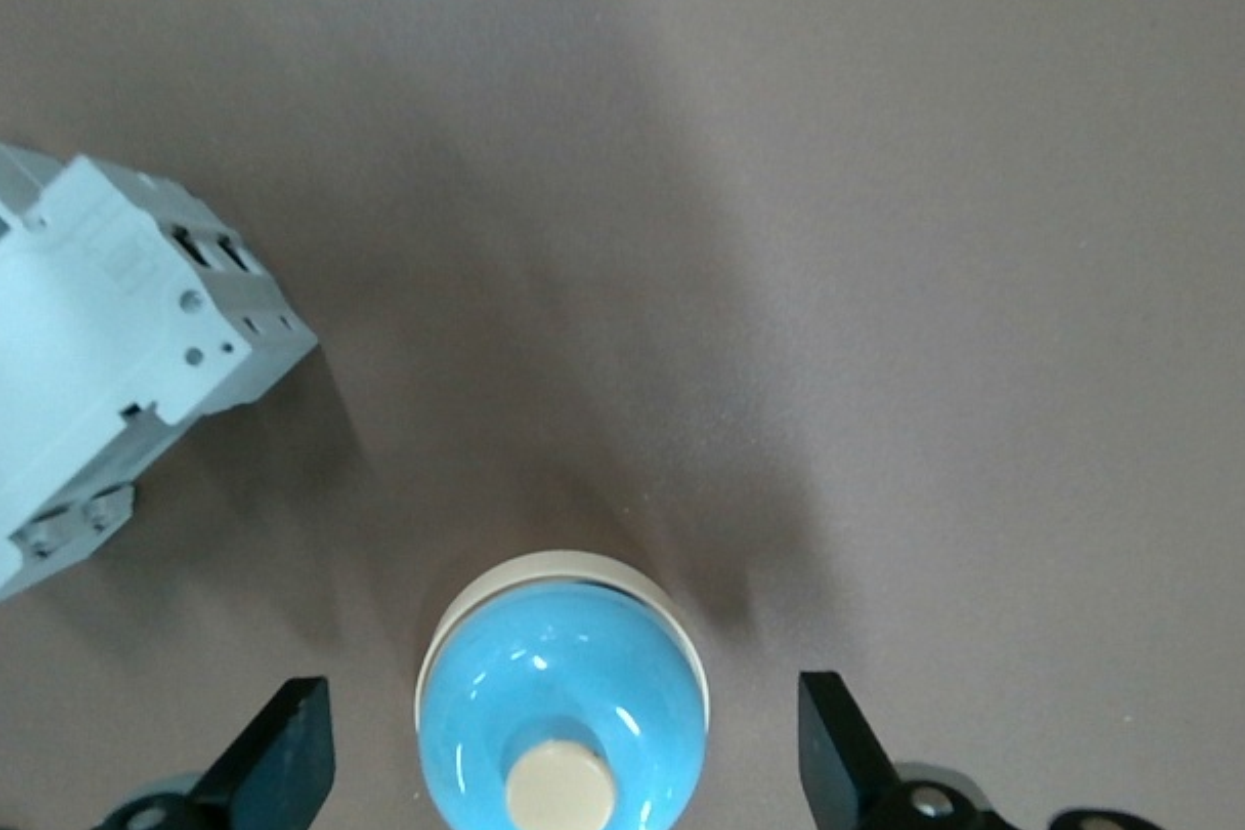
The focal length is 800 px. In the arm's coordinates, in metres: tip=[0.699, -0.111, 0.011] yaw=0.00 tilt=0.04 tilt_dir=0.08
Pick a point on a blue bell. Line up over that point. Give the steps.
Blue bell: pixel (560, 720)
Where the gripper would land: (564, 687)
Error right in the image ≈ -0.001 m
Error up in the image ≈ 0.004 m
Image right, in the arm's axes = (cos(yaw), sin(yaw)) = (cos(0.00), sin(0.00)) = (1.000, 0.000)
Image up, in the arm's axes = (-sin(yaw), cos(yaw)) = (0.000, 1.000)
Move = error right × image right + error up × image up = -0.001 × (1.000, 0.000) + 0.004 × (0.000, 1.000) = (-0.001, 0.004) m
Goal = tip + move = (0.699, -0.111) + (-0.001, 0.004) = (0.698, -0.107) m
Length of the move = √((-0.001)² + 0.004²) = 0.004 m
Lined up to begin with (within 0.02 m)? 0.004 < 0.02, so yes
